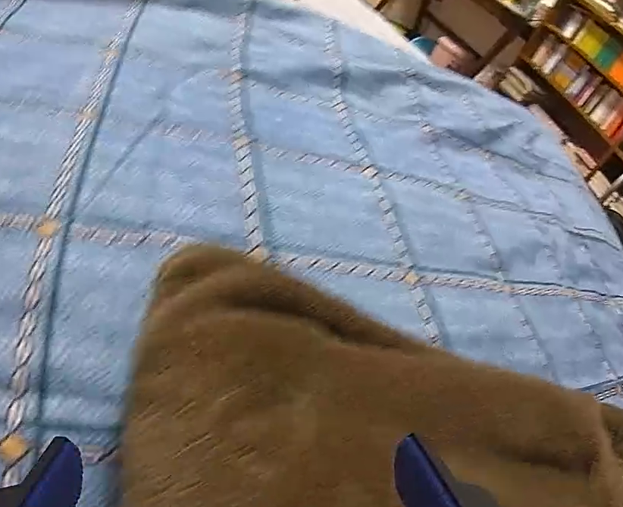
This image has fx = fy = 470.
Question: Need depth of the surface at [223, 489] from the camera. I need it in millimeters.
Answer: approx. 122 mm

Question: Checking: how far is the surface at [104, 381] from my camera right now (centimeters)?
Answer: approx. 19.3 cm

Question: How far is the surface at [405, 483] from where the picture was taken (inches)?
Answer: approx. 4.2 in

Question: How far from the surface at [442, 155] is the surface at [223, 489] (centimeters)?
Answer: approx. 52.1 cm

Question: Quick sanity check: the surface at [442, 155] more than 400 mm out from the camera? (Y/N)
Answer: Y

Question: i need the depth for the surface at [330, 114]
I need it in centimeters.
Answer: approx. 50.0 cm

